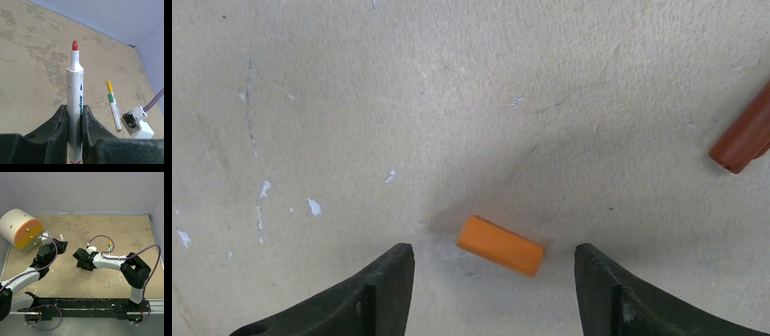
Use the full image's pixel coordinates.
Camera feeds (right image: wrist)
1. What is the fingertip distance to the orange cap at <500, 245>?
0.4 centimetres
